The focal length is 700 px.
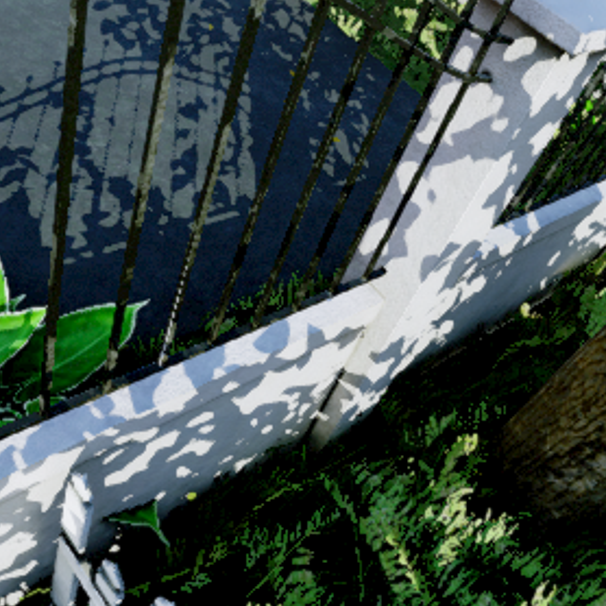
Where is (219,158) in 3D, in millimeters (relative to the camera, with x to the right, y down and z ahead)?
(-202, -349, 1712)

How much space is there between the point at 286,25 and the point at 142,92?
2468mm

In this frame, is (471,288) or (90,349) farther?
(471,288)

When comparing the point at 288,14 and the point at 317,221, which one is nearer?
the point at 317,221

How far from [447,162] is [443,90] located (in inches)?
10.0

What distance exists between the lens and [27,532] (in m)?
2.36

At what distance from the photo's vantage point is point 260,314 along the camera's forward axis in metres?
2.47

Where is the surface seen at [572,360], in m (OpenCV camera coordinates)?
(1.29, 0.28, 3.31)

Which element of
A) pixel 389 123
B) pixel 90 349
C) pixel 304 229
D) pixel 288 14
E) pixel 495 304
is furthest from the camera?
pixel 288 14

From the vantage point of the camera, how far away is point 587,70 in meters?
2.41

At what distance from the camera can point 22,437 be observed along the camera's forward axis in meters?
2.07

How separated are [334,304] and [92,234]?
7.32ft

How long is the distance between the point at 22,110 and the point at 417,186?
11.8 ft

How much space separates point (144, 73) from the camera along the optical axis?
6.05m

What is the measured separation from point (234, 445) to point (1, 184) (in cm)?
260

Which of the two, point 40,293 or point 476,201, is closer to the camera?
point 476,201

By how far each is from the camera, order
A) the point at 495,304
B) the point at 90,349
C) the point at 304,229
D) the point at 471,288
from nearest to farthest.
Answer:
the point at 90,349 → the point at 471,288 → the point at 495,304 → the point at 304,229

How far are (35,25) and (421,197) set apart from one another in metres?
4.68

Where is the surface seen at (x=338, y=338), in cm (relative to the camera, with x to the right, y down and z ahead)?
(16, 16, 304)

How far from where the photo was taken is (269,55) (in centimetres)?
700

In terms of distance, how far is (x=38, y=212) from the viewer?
4.50 meters

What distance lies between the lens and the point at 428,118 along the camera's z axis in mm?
2598

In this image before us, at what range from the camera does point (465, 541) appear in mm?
3388
